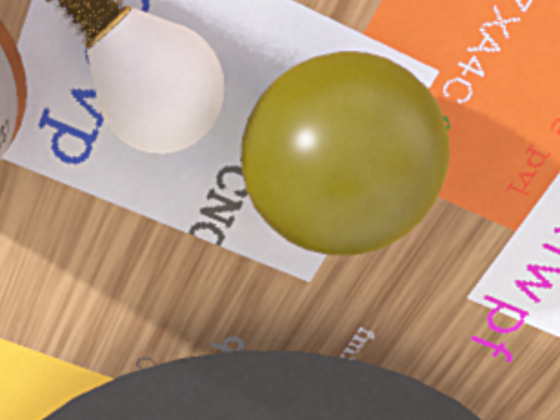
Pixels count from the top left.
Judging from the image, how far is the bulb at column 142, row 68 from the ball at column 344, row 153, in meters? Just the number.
0.056

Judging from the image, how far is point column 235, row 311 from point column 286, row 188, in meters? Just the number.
0.085

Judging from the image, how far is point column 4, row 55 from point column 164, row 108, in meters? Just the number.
0.051

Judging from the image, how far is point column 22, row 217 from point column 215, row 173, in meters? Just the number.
0.067

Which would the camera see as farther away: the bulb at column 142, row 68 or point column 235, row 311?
point column 235, row 311

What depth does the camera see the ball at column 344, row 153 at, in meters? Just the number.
0.175

